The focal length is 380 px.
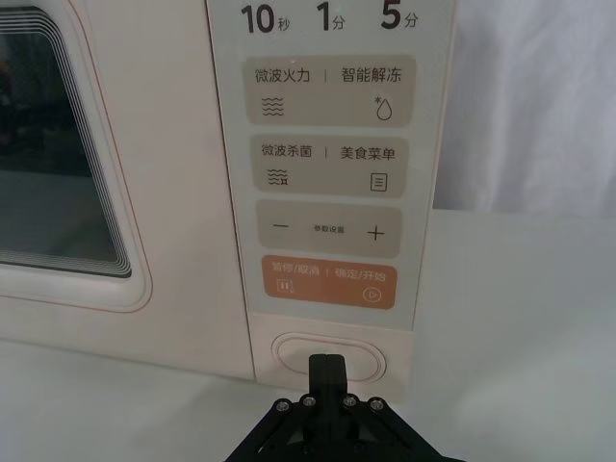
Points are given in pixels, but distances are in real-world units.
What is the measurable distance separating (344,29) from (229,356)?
6.56 inches

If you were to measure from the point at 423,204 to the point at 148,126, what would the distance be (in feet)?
0.37

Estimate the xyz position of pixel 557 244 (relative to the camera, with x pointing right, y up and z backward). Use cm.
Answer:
(23.8, -1.1, -35.7)

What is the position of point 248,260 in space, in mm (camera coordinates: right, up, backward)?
(-26, -12, -170)

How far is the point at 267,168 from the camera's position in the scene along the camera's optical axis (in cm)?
14.7

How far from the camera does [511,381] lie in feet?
0.74

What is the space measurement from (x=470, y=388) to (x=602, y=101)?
0.39 meters

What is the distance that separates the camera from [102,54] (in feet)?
0.46

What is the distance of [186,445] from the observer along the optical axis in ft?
0.64

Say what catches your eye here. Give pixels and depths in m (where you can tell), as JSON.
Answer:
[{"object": "button", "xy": [328, 346]}, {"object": "orange key", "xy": [329, 281], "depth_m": 0.166}]

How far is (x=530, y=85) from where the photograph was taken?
16.68 inches

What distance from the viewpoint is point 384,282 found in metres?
0.16

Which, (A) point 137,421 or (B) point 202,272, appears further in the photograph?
(A) point 137,421

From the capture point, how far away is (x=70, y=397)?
0.724 ft

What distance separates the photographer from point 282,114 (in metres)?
0.14

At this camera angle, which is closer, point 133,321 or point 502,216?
point 133,321

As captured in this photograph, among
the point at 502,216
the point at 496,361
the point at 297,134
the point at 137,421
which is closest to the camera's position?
the point at 297,134

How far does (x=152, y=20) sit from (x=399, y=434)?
16.3 centimetres
